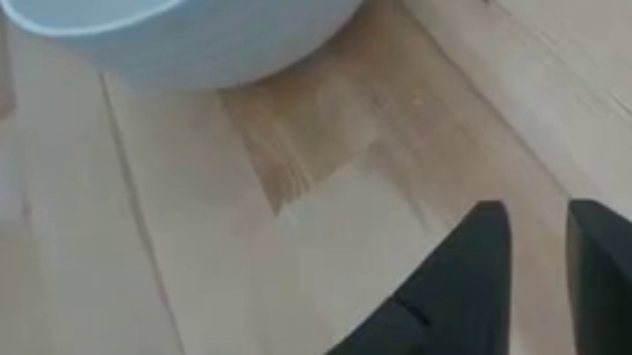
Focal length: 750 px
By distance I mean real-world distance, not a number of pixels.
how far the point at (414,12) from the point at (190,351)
13.9 cm

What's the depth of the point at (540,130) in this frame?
22.3 cm

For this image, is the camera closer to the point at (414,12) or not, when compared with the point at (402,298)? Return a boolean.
false

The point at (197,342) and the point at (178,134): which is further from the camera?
the point at (178,134)

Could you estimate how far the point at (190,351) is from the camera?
24.8 cm

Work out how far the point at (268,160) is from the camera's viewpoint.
27.4 cm

